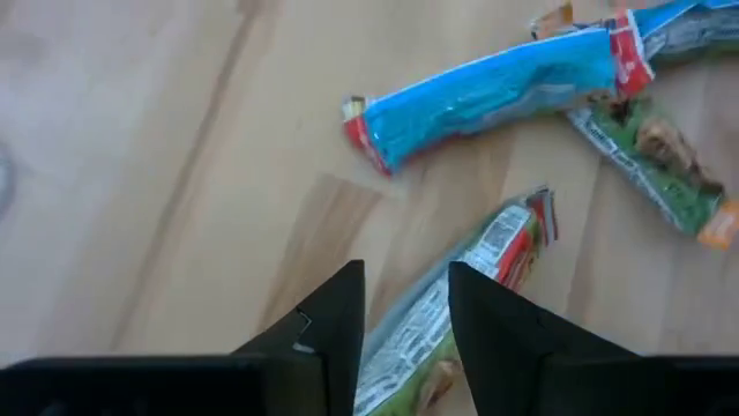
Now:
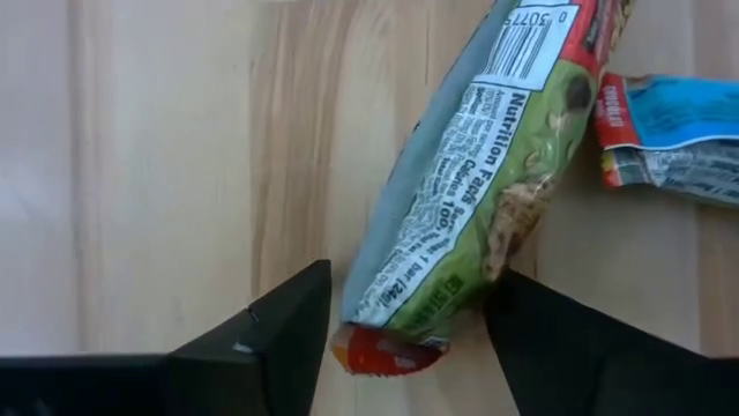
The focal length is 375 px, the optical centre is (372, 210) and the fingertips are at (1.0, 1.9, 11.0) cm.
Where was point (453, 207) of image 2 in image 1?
[405, 363]
